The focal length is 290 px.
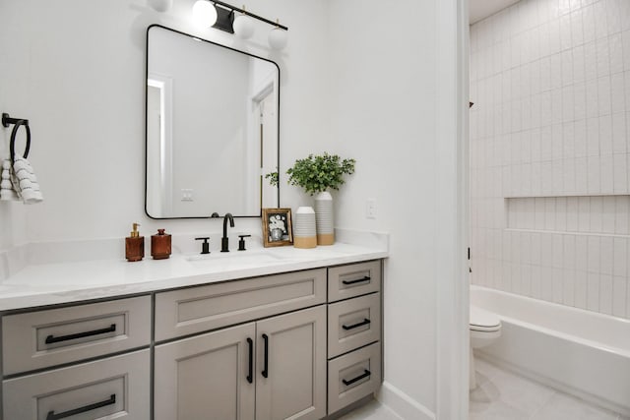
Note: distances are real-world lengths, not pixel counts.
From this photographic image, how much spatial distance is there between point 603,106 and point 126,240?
3108 millimetres

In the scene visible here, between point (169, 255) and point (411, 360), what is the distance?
1320 millimetres

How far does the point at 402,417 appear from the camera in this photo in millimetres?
1506

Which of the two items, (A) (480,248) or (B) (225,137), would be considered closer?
(B) (225,137)

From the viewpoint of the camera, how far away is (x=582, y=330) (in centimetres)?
208

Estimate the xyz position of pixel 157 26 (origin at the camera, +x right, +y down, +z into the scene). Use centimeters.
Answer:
(-78, -92, 144)

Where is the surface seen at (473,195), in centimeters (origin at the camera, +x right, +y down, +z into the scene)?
(155, -14, 282)

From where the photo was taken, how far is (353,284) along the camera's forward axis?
1.49 m

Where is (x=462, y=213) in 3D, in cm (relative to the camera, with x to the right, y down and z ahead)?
(67, 2, 131)

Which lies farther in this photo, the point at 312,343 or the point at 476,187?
the point at 476,187

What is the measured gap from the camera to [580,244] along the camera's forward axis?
215 cm

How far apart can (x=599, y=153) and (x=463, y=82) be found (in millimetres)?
1554

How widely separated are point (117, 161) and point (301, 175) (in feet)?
3.14

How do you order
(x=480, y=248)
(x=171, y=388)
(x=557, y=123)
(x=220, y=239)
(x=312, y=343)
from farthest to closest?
(x=480, y=248) → (x=557, y=123) → (x=220, y=239) → (x=312, y=343) → (x=171, y=388)

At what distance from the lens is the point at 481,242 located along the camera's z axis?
9.00ft

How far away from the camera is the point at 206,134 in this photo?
5.32ft

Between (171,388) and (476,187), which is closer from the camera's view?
(171,388)

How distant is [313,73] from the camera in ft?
6.62

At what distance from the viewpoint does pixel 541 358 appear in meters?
1.85

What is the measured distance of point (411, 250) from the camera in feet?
4.90

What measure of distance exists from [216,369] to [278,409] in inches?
14.2

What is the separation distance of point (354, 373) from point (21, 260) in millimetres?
1535

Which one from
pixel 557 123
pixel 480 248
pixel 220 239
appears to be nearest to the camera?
pixel 220 239
